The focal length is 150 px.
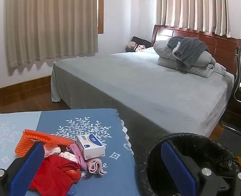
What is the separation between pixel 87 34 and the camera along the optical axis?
2.255 m

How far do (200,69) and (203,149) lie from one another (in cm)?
123.6

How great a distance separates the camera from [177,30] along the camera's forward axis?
2361 millimetres

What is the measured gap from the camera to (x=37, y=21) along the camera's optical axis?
1605 millimetres

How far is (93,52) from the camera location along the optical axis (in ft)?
8.319

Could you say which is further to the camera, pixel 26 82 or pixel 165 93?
pixel 26 82

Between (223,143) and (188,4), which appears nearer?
(223,143)

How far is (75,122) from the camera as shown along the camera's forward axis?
1.739 ft

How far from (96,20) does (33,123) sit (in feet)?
7.468

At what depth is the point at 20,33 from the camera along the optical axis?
1.504 metres

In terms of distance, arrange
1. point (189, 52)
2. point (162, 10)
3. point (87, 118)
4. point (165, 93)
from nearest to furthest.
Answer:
point (87, 118)
point (165, 93)
point (189, 52)
point (162, 10)

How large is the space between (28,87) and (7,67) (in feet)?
1.568

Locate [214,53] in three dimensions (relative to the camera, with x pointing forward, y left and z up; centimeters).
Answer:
(192.8, -155.9, 71.2)

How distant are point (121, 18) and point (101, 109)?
2693 mm

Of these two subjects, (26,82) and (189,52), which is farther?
(26,82)

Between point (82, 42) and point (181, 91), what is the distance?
186.9cm

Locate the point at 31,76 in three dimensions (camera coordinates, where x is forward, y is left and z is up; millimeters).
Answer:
(1923, 1367, 339)

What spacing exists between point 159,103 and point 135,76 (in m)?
0.505

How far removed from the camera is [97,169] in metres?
0.321

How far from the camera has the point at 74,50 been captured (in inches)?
86.28

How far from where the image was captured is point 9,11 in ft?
4.179

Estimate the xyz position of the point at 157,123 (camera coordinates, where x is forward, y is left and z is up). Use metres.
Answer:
(0.685, -0.181, -0.123)

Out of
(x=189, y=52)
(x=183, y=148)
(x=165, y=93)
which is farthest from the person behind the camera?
(x=189, y=52)
